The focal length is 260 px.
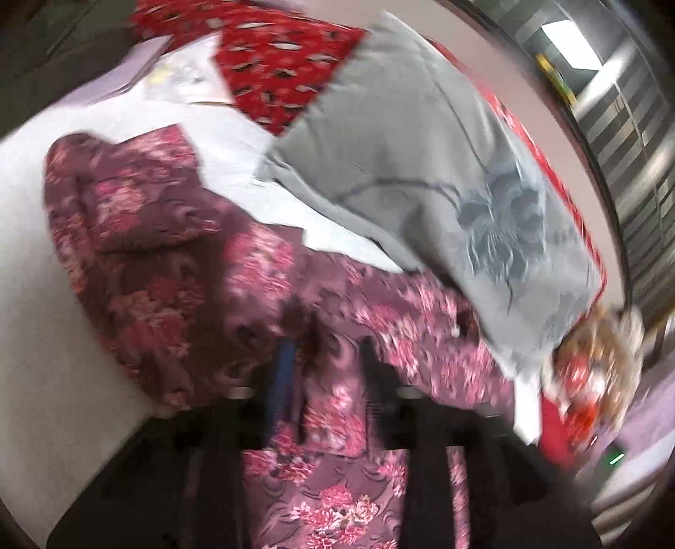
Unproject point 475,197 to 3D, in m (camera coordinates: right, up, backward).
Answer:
(0.185, 0.100, -0.274)

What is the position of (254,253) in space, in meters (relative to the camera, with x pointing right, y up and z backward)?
(-0.049, 0.016, -0.171)

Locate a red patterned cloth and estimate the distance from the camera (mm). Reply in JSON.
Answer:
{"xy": [287, 63], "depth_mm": 307}

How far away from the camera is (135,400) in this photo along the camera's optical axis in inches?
3.99

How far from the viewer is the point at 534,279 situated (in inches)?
12.37

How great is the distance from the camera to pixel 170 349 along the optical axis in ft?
0.421

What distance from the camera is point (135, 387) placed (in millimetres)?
105

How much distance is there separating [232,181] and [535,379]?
0.746 metres

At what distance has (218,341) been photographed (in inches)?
5.73

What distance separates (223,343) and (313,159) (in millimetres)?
218

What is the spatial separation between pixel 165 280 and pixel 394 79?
29.6 centimetres

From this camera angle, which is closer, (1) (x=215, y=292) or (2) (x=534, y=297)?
(1) (x=215, y=292)

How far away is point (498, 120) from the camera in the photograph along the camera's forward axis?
24.4cm

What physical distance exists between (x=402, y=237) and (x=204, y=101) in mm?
364

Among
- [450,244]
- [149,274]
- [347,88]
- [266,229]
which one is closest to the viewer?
[149,274]

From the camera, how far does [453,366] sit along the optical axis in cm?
24.9

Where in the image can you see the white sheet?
[25, 262]

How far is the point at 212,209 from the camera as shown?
17.0cm

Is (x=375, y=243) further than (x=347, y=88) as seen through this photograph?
Yes
